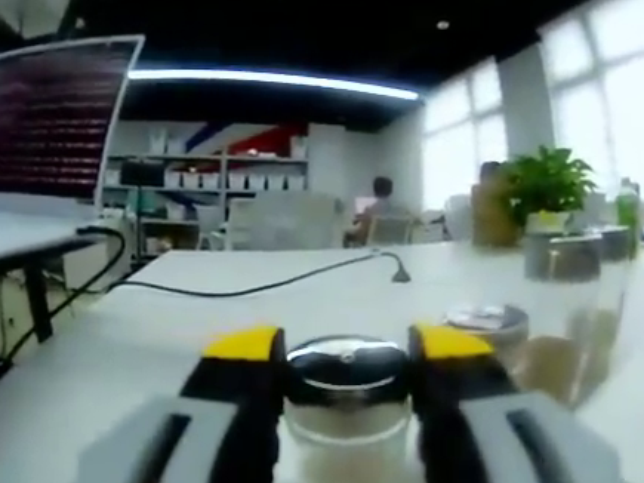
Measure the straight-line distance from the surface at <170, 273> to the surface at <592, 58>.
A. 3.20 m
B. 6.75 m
A.
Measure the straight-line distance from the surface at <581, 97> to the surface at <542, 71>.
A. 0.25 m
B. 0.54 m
B.
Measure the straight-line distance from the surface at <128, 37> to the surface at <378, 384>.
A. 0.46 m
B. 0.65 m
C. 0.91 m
A.
